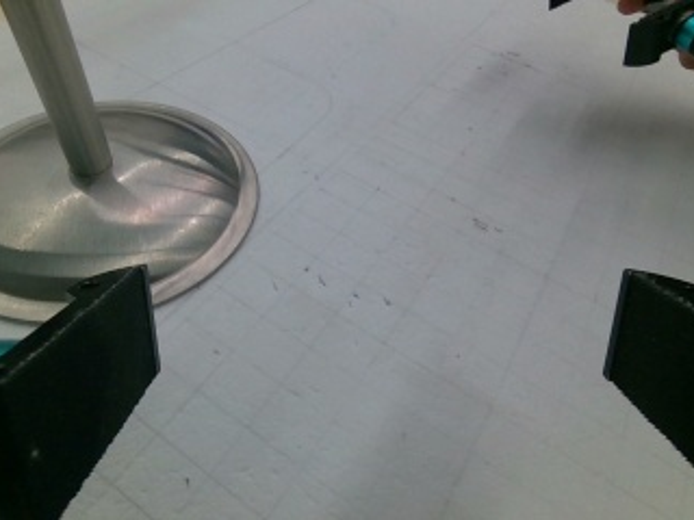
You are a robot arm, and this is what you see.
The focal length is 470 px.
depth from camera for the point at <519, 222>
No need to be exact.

25 centimeters.

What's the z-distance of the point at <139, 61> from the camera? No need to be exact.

30 centimeters.

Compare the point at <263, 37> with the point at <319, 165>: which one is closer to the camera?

The point at <319, 165>.

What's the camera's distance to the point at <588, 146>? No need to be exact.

31 centimeters.

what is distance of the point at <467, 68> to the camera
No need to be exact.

35 centimeters.

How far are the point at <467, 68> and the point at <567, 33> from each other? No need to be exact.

13 centimeters.

